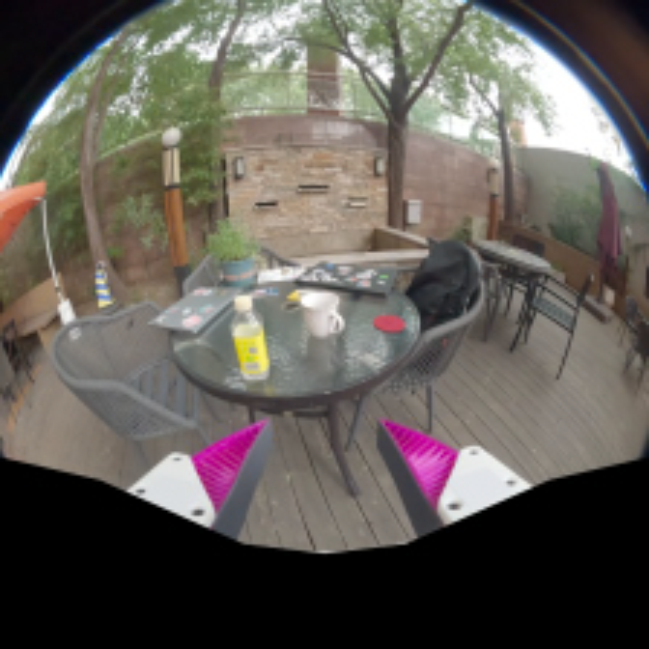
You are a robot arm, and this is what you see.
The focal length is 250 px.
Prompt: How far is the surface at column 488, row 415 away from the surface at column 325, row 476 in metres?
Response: 1.06

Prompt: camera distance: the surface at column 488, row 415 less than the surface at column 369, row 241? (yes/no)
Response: Yes.

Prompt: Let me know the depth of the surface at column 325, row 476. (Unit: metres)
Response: 1.05

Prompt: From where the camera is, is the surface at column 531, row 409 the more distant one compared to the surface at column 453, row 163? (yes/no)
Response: No.

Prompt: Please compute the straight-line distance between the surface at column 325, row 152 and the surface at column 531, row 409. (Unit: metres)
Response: 4.03

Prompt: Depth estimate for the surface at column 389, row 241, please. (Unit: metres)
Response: 3.68

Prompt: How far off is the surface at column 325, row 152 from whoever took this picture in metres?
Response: 3.21

